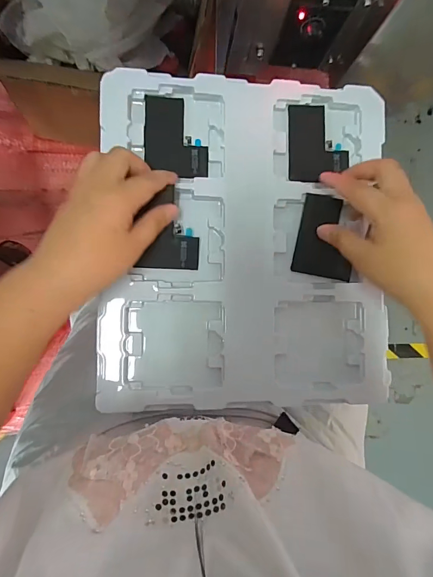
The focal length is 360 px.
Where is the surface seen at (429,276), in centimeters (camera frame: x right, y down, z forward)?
(15.5, -0.9, 26.0)

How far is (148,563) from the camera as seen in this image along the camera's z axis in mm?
168

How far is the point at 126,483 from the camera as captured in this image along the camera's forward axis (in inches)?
7.89

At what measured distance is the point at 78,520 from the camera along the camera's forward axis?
0.175 m

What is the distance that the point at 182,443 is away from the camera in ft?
0.780

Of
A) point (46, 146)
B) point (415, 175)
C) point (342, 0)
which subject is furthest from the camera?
point (415, 175)

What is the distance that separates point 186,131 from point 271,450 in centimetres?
29.2

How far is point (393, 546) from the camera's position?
16.6cm

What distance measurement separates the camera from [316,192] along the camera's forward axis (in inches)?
13.76

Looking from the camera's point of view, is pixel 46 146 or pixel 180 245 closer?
pixel 180 245

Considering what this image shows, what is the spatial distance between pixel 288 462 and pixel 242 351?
12.6 centimetres

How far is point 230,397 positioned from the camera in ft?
1.103

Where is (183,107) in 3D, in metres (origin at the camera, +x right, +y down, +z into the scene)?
(-0.032, -0.176, 0.350)

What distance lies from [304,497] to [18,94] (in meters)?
0.875

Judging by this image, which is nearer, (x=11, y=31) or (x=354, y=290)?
(x=354, y=290)

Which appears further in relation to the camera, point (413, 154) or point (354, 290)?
point (413, 154)

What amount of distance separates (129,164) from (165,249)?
0.078 meters

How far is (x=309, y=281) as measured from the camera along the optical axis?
35.6 cm

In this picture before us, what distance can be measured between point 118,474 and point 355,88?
0.393m

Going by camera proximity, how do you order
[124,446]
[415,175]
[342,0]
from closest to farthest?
[124,446] < [342,0] < [415,175]

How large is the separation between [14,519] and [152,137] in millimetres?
310

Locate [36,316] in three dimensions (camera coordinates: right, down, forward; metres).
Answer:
(-0.119, 0.019, 0.238)

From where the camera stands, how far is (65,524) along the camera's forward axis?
0.171 m
